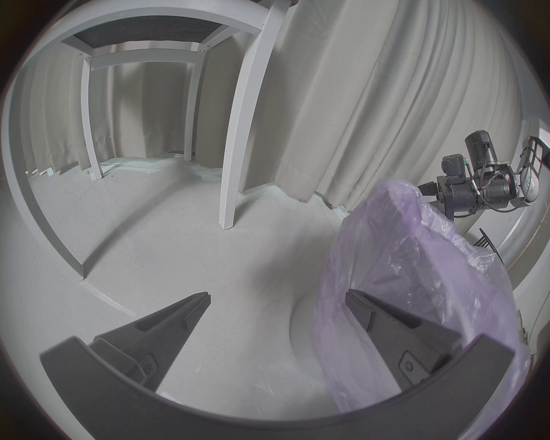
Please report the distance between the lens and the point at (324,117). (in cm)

It's roughly 34 cm from the lens.

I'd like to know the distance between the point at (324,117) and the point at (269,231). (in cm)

Somewhere around 34 cm.

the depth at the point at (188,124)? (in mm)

405 mm or so.

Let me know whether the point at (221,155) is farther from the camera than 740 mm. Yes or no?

no

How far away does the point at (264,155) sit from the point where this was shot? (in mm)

Depth: 390 mm.

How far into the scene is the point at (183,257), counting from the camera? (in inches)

Around 10 in.

